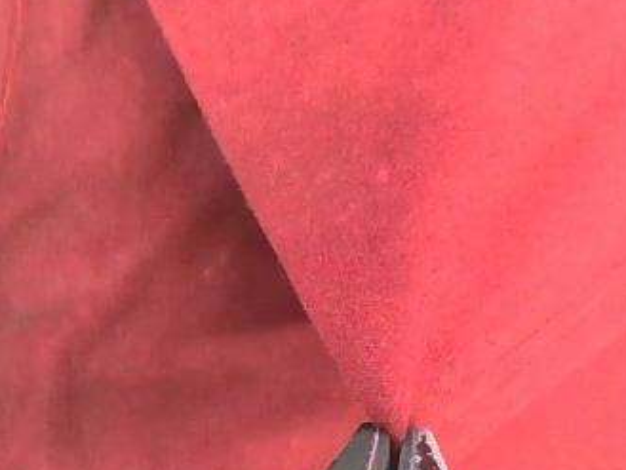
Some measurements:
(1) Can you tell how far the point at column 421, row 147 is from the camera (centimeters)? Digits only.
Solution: 19.0
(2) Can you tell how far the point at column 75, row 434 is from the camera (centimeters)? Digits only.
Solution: 19.5
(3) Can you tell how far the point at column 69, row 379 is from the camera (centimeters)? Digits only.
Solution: 19.3
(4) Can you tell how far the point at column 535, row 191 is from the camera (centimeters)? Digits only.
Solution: 20.2
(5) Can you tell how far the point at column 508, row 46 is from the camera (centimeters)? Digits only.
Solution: 20.1
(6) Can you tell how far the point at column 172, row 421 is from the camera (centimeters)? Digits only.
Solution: 20.2
